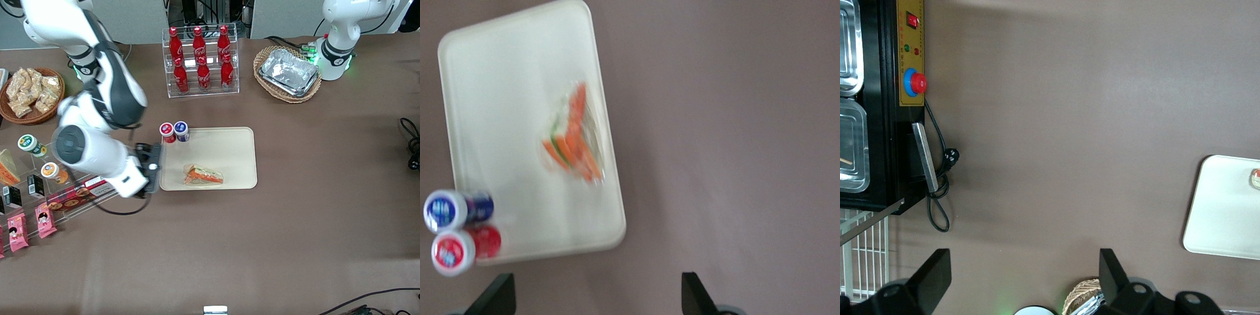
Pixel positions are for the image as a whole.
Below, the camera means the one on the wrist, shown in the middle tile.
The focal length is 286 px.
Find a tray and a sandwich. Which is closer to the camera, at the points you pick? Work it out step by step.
Tray: at (506, 88), depth: about 45.6 cm
Sandwich: at (573, 136), depth: about 34.2 cm
Depths: 34.2 < 45.6
Closer to the camera: sandwich
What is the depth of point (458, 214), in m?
0.38
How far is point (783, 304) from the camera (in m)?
0.38
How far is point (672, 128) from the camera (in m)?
0.41
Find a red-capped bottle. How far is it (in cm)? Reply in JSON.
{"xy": [454, 254], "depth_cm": 37.3}
